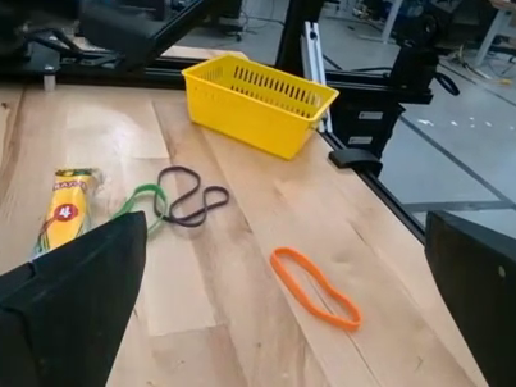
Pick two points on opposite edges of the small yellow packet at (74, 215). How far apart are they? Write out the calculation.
Physical size ≈ 2.6 cm
Endpoints: (49, 208), (90, 220)
Size in pixels = √((90 - 49)² + (220 - 208)²) = 43 px
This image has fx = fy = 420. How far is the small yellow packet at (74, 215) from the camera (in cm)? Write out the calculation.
Distance from the camera = focal length × physical size / size in pixels = 420 × 2.6 / 43 = 25.4 cm
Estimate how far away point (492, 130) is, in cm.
316.6
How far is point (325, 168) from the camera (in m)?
0.442
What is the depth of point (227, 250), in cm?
30.6
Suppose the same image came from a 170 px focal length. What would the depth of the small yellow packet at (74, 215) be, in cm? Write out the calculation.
Distance from the camera = focal length × physical size / size in pixels = 170 × 2.6 / 43 = 10.3 cm
